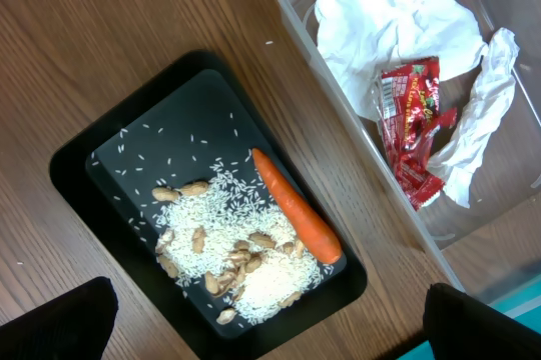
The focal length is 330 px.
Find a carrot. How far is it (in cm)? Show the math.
Pixel: (316, 234)
Opposite edges: (255, 165), (337, 259)
Apparent size = √((337 - 255)² + (259 - 165)²) = 125 px
Actual size ≈ 12.0 cm
Distance = focal length · actual size / apparent size = 330 · 12.0 / 125 = 31.7 cm
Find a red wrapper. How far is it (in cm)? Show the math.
Pixel: (414, 120)
Opposite edges: (418, 60), (418, 207)
Apparent size = 207 - 60 = 147 px
Actual size ≈ 13.0 cm
Distance = focal length · actual size / apparent size = 330 · 13.0 / 147 = 29.2 cm
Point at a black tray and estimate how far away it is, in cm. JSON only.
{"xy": [197, 86], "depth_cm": 30.8}
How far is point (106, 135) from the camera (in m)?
0.315
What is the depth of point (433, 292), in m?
0.092
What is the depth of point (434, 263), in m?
0.350
